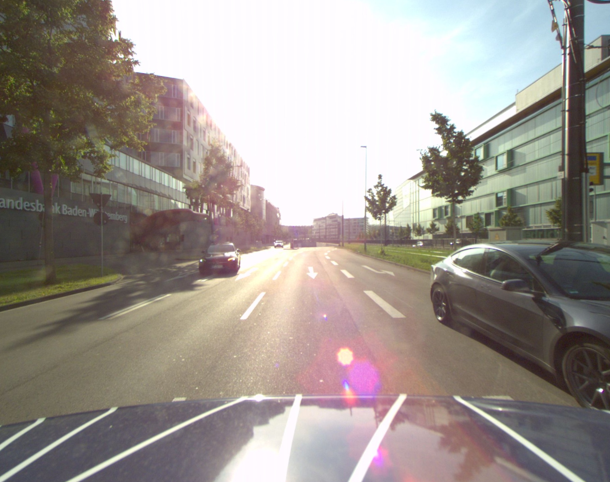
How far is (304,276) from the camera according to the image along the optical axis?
13.6 metres

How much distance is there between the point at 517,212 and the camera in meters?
49.4

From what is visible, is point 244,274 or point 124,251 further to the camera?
point 124,251

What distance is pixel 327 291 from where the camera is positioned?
976 centimetres

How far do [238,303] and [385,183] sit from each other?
1946 cm

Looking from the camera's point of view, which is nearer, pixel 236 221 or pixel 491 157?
pixel 236 221

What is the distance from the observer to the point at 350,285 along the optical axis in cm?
1074

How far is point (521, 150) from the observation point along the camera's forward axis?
5490cm

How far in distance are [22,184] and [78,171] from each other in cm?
1694

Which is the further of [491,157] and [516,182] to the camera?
[491,157]

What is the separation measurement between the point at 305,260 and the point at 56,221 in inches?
787

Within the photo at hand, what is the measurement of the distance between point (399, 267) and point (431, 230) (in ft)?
230

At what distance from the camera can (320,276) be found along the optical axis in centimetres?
1306

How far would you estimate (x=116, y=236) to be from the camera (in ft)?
104

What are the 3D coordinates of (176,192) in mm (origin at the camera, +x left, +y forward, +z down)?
(20456, 48481, -7685)

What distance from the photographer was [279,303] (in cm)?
801

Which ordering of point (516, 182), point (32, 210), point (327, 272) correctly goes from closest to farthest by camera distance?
point (327, 272), point (32, 210), point (516, 182)

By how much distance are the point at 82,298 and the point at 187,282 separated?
3.70 meters

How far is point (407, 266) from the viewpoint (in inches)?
610

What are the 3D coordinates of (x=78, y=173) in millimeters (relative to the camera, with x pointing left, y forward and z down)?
(8514, 11386, -2516)

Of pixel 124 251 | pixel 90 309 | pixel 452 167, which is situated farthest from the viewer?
pixel 124 251

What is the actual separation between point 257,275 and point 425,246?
32.3m

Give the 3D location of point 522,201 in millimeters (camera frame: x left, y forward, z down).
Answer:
(-38028, 54634, -6799)
